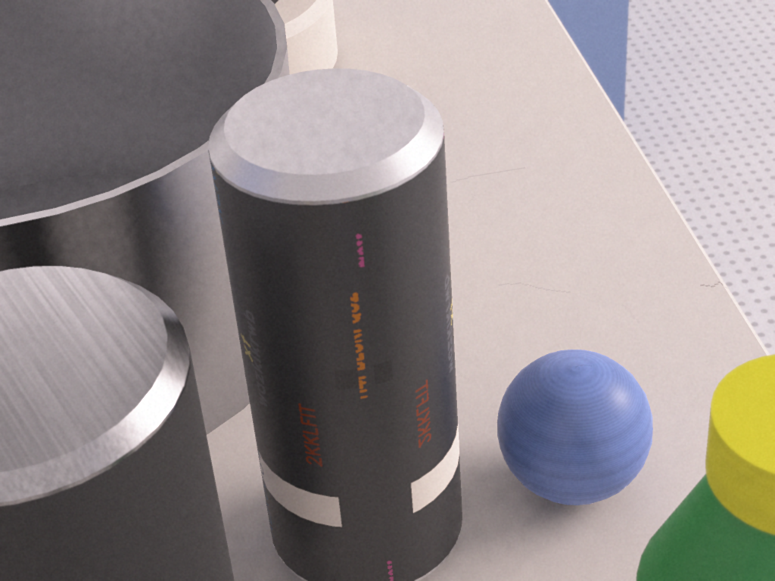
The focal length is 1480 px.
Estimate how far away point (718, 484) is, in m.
0.238
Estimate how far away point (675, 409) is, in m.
0.443
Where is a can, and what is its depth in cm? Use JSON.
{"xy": [345, 318], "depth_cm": 33.1}
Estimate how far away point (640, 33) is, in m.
2.483
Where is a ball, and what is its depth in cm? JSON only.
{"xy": [574, 427], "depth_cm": 38.8}
